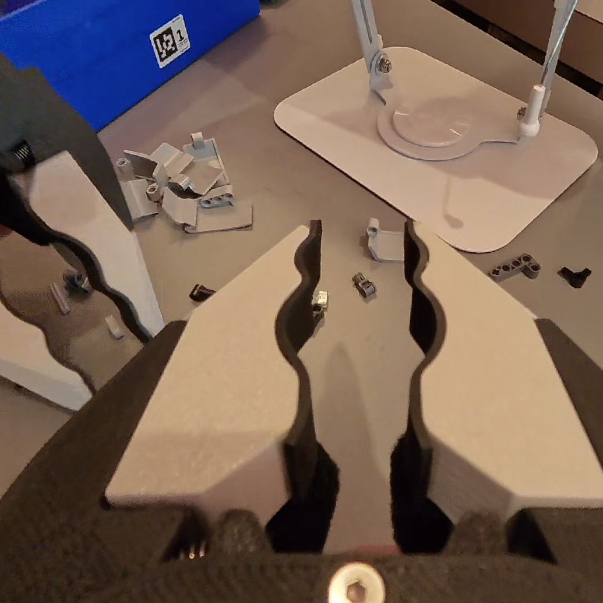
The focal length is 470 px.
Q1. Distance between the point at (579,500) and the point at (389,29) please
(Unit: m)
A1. approximately 0.501 metres

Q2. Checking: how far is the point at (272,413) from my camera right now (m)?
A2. approximately 0.077 metres

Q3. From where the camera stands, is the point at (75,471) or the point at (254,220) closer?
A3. the point at (75,471)

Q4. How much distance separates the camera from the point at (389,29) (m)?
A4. approximately 0.453 metres

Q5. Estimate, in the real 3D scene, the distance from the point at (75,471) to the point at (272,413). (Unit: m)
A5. approximately 0.028 metres

